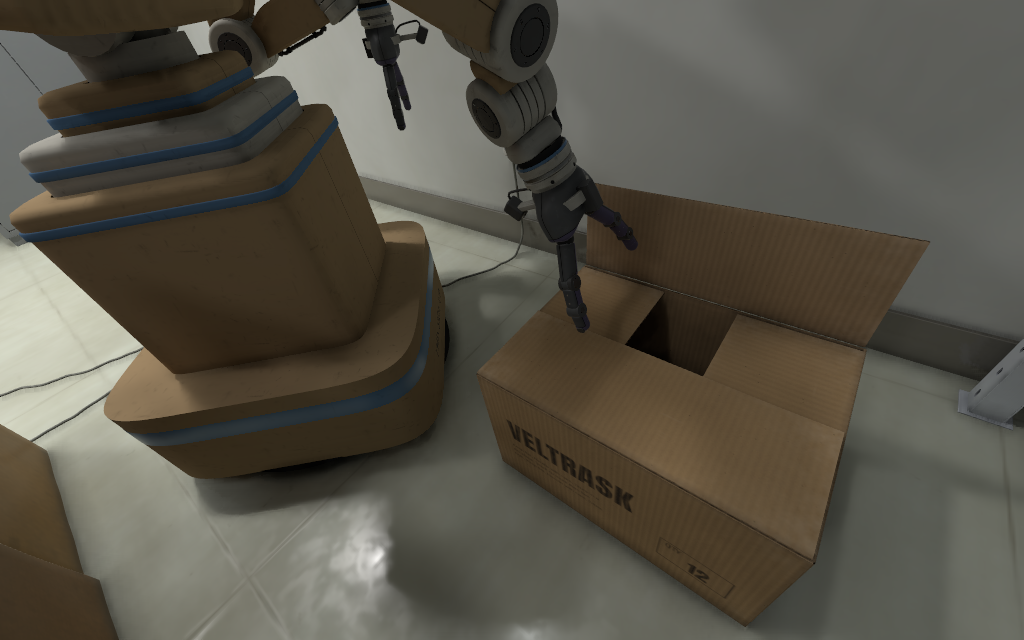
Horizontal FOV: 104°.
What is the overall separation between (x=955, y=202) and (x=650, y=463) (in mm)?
593

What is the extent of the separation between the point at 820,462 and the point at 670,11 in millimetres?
671

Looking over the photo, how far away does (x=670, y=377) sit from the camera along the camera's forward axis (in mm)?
469

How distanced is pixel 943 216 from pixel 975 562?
45.6 cm

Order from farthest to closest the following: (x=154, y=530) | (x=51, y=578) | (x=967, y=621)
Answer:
(x=154, y=530), (x=51, y=578), (x=967, y=621)

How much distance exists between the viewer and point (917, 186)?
0.573 metres

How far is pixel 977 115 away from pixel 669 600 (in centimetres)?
71.9

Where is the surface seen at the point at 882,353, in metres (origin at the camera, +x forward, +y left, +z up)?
(0.727, -0.673, -0.061)

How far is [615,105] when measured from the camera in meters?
0.771

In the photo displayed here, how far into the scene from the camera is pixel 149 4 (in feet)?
1.318

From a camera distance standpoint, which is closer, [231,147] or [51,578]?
[231,147]

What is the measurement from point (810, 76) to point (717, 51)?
13.7 cm

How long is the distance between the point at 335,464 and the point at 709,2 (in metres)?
0.959

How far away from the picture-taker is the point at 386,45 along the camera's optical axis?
72.3 centimetres

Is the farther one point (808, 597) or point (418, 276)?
point (418, 276)

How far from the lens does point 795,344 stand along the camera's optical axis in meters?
0.486

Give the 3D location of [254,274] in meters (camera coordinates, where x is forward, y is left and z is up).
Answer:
(0.545, 0.351, 0.062)

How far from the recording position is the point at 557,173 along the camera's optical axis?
40.1 cm

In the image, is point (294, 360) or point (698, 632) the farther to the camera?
point (294, 360)

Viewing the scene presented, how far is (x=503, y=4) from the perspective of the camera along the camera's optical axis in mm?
280

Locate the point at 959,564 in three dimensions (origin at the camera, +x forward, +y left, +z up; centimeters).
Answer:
(49.0, -54.8, -29.9)

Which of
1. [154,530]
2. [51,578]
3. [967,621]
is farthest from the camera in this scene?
[154,530]

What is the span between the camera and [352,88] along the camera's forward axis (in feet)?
4.083
